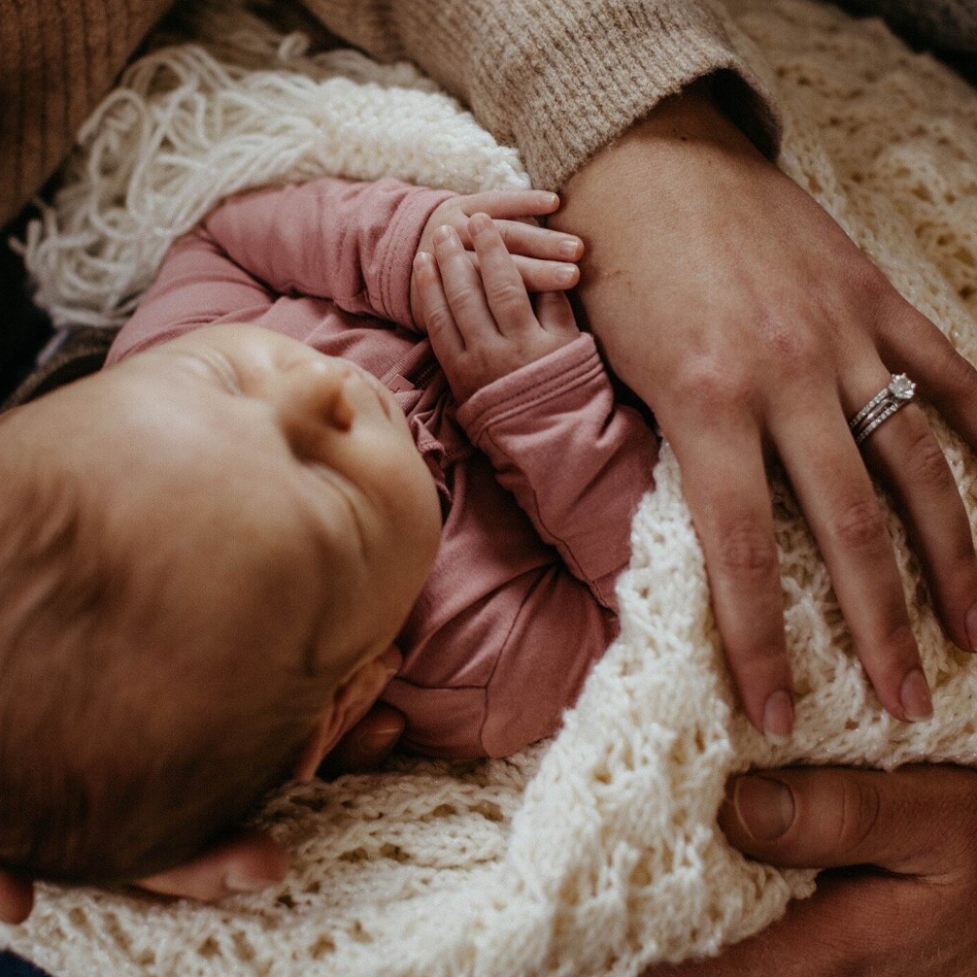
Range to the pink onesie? 41.5 cm
